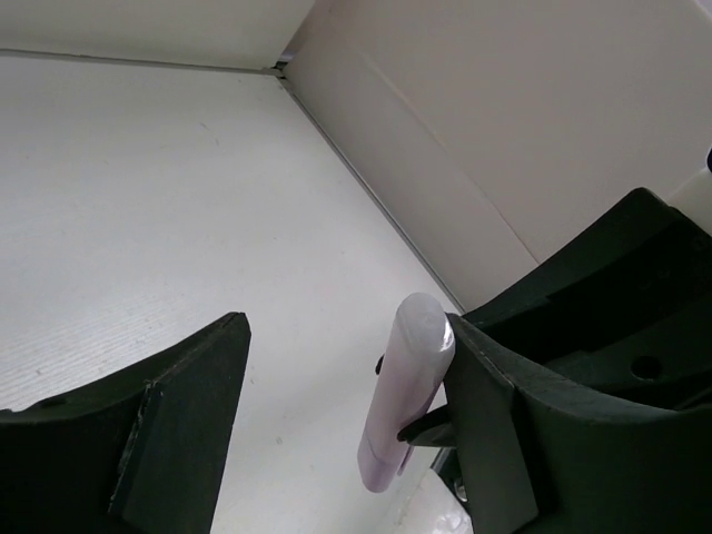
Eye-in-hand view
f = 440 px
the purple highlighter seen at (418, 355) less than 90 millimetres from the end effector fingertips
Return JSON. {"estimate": true}
